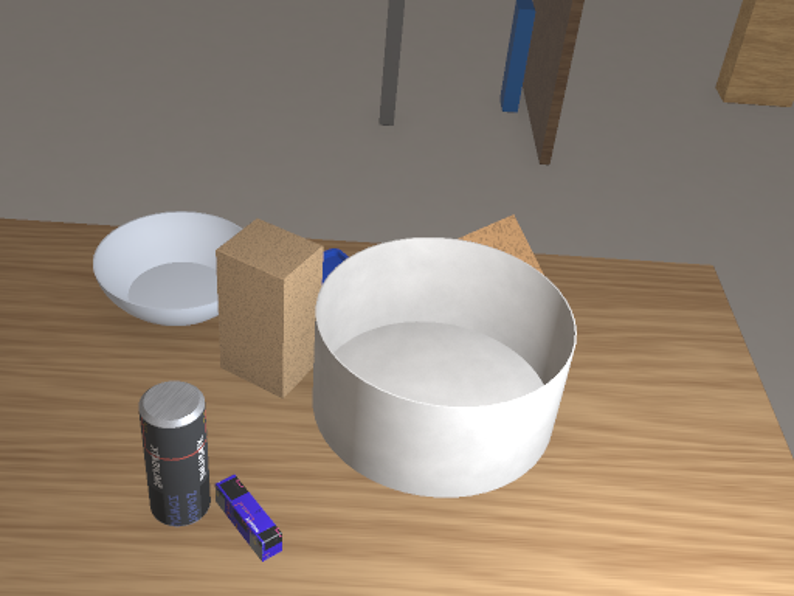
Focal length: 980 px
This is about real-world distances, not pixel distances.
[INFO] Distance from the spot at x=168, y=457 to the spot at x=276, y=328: 18.6 centimeters
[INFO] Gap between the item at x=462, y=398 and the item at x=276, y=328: 0.6 centimeters
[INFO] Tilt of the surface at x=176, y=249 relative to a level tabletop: 47 deg
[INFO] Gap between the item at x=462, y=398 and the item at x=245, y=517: 10.3 centimeters
